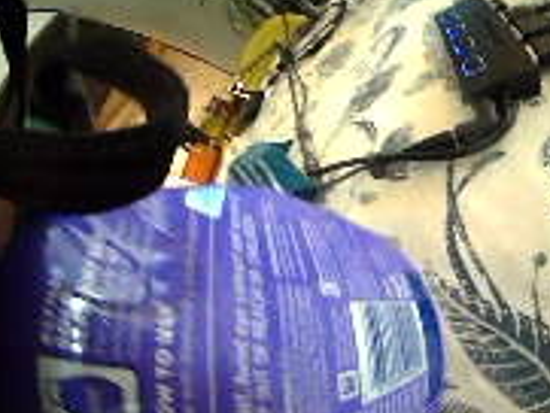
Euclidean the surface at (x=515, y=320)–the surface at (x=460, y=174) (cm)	6.8
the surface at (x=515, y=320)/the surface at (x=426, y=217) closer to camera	surface at (x=515, y=320)
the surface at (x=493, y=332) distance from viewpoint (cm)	5.2
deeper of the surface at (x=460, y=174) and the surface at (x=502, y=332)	surface at (x=460, y=174)
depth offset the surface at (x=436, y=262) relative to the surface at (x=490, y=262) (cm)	2.3
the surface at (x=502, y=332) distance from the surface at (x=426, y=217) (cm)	6.3
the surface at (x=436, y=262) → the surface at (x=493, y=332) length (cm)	4.0
